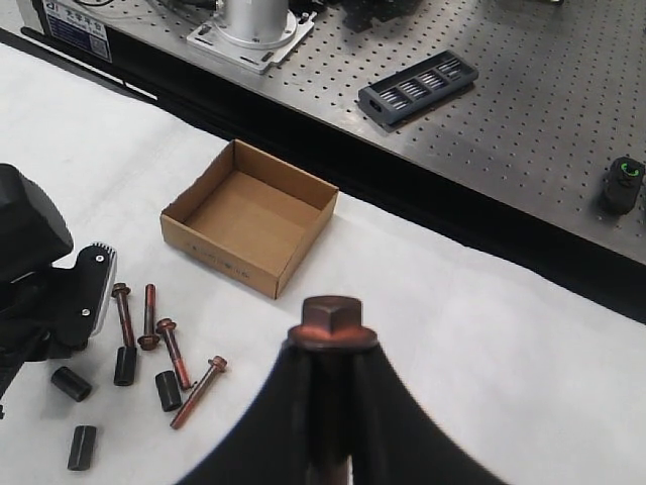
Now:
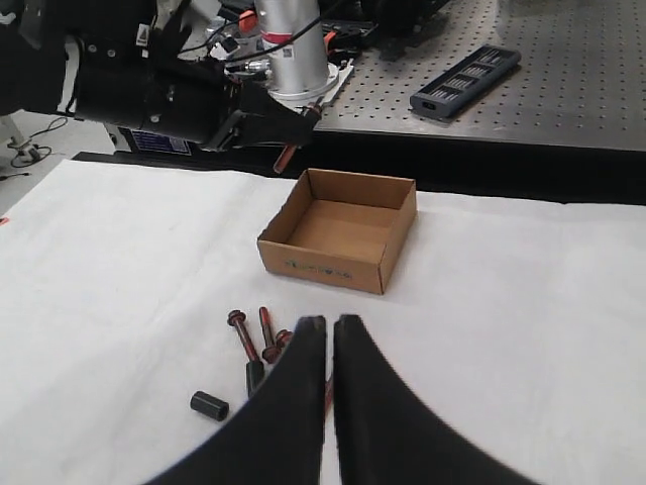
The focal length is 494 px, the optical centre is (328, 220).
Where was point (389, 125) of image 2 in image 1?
[330, 114]
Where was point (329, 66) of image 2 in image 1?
[288, 15]
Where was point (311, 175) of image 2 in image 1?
[237, 148]
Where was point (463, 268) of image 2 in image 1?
[357, 290]
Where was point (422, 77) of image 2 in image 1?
[379, 64]
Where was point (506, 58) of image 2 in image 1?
[463, 73]
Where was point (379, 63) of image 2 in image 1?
[341, 28]
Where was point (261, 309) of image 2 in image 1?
[149, 287]
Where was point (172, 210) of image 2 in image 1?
[74, 135]
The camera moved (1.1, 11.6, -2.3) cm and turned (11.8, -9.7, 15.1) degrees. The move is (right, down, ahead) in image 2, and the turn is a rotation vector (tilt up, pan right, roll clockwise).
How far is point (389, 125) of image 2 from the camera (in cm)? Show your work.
Match in image 1: (330, 114)
Lens distortion: small
Corrected for the turn = (330, 114) rotated by (-11.8, 9.7, -15.1) degrees = (399, 208)
Parallax in y = 208 - 125 = 83 px
Pixels from centre = 208 - 220 = -12 px
Depth = (focal length * move down - pixels from centre * move ahead) / parallax = (494 * 11.6 - (-12) * (-2.3)) / 83 = (5730.4 - 27.6) / 83 = 5702.8 / 83 = 68.7 cm
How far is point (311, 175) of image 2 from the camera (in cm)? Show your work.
Match in image 1: (237, 148)
Lens distortion: small
Corrected for the turn = (237, 148) rotated by (-11.8, 9.7, -15.1) degrees = (319, 264)
Parallax in y = 264 - 175 = 89 px
Pixels from centre = 264 - 220 = 44 px
Depth = (focal length * move down - pixels from centre * move ahead) / parallax = (494 * 11.6 - 44 * (-2.3)) / 89 = (5730.4 - (-101.2)) / 89 = 5831.6 / 89 = 65.5 cm
